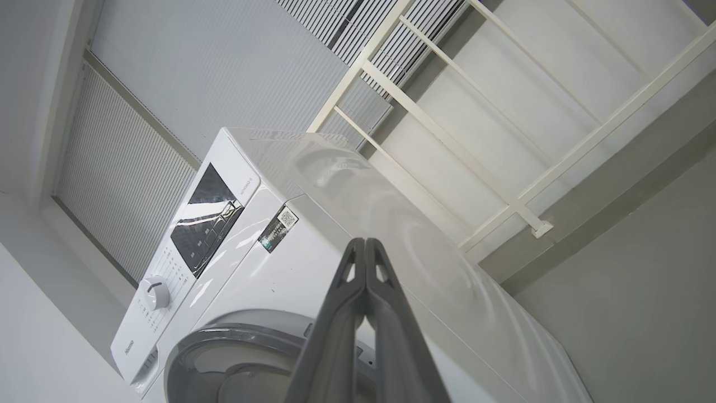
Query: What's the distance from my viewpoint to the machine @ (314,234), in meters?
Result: 0.313
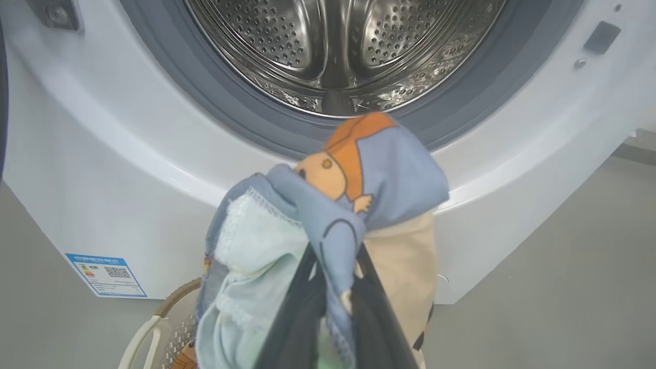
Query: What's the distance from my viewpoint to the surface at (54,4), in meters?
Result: 0.155
